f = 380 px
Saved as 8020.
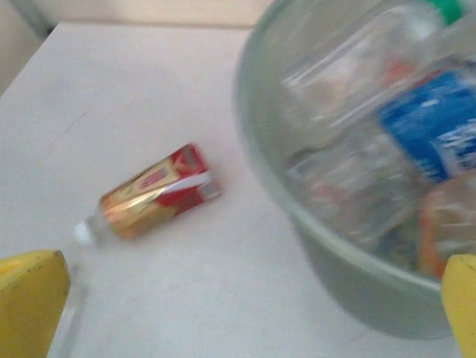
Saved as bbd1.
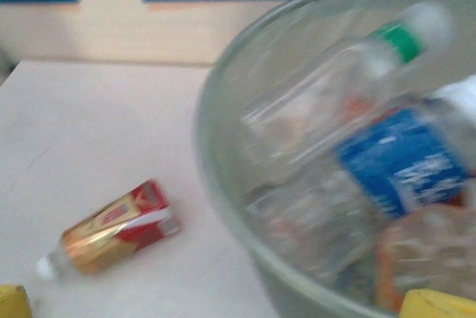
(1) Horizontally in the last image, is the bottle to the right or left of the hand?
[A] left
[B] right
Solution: B
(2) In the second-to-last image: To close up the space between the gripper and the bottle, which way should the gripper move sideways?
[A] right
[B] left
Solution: A
